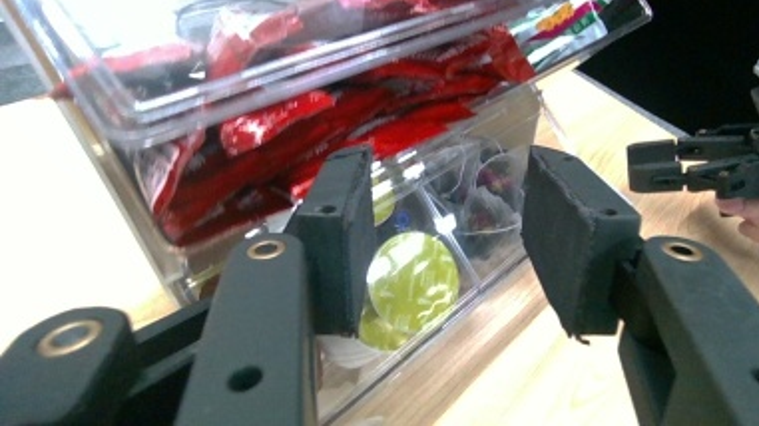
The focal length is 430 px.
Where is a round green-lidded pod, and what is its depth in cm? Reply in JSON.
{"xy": [411, 285], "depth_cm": 23.2}
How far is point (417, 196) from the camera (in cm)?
28.3
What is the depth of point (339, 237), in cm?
7.6
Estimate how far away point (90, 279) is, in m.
0.297
